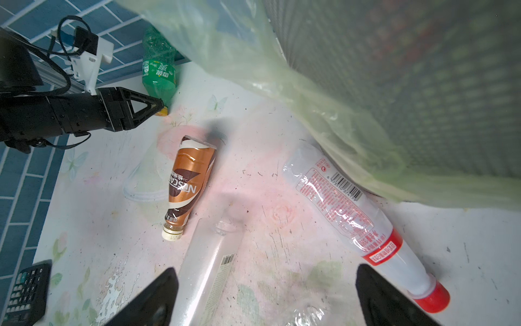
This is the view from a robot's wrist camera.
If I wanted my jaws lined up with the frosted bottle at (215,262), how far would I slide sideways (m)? Left 0.066 metres
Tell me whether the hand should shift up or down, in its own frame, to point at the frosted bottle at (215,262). Down
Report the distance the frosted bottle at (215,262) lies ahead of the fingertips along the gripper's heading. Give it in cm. 11.0 centimetres
